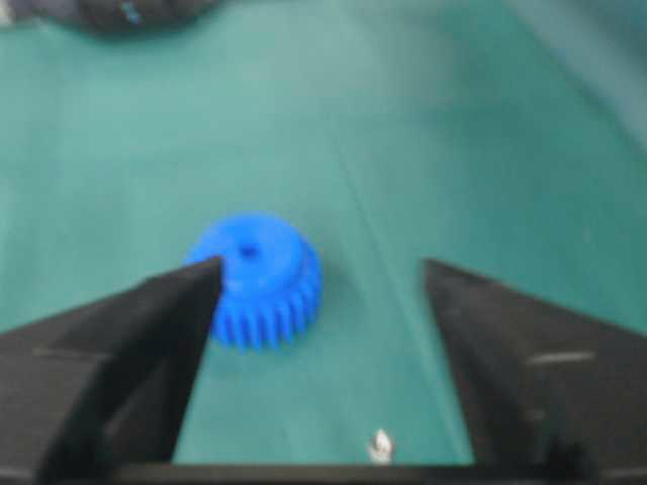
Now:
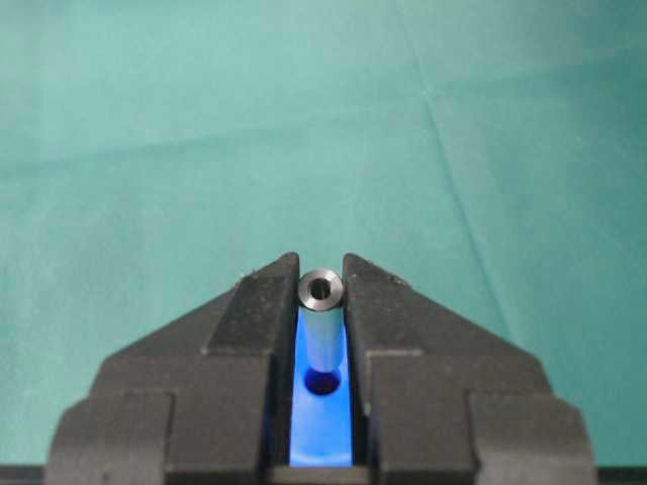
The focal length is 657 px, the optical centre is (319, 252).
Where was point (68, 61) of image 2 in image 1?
[79, 102]
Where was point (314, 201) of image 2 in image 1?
[249, 184]
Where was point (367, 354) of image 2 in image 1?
on the gripper
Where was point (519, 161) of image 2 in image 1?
[390, 164]
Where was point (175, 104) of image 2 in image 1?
[155, 128]
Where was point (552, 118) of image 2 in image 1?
[414, 141]
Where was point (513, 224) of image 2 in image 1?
[383, 199]
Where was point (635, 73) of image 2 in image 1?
[471, 117]
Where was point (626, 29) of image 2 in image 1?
[466, 93]
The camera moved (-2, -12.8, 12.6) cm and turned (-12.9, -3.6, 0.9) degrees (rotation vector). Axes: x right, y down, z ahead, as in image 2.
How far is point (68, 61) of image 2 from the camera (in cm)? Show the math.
Match in image 1: (79, 102)
Lens distortion: small
Corrected for the turn = (79, 102) rotated by (12.9, 3.6, -0.9) degrees = (104, -56)
Disparity in y = -56 - 61 = -117 px
Pixels from centre = -56 - 252 = -308 px
Depth = (focal length × move down - pixels from centre × move ahead) / disparity = (657 × (-12.8) - (-308) × 12.6) / (-117) = (-8409.6 - (-3880.8)) / (-117) = -4528.8 / (-117) = 38.7 cm
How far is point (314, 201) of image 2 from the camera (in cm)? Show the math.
Match in image 1: (249, 184)
Lens distortion: small
Corrected for the turn = (249, 184) rotated by (12.9, 3.6, -0.9) degrees = (286, 30)
Disparity in y = 30 - 201 = -171 px
Pixels from centre = 30 - 252 = -222 px
Depth = (focal length × move down - pixels from centre × move ahead) / disparity = (657 × (-12.8) - (-222) × 12.6) / (-171) = (-8409.6 - (-2797.2)) / (-171) = -5612.4 / (-171) = 32.8 cm
